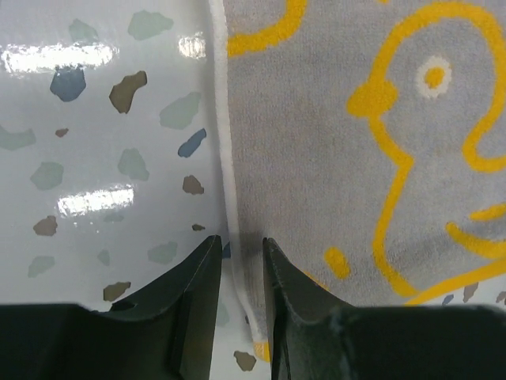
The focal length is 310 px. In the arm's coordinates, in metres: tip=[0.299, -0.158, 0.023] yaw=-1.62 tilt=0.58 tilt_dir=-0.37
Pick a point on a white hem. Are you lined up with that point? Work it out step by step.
White hem: at (229, 182)
Where the gripper would land: (238, 235)
Offset right in the picture ≈ -0.003 m
Offset up in the picture ≈ 0.028 m
Picture right, in the arm's axes = (cos(yaw), sin(yaw)) = (cos(-1.62), sin(-1.62)) = (-0.049, -0.999)
Picture up, in the arm's axes = (-sin(yaw), cos(yaw)) = (0.999, -0.049)
Move = offset right × picture right + offset up × picture up = -0.003 × (-0.049, -0.999) + 0.028 × (0.999, -0.049) = (0.028, 0.002) m
Target = tip + move = (0.299, -0.158) + (0.028, 0.002) = (0.327, -0.156) m
Distance to move = √(0.028² + 0.002²) = 0.028 m
Lined up (within 0.02 m)? 0.028 ≥ 0.02, so no
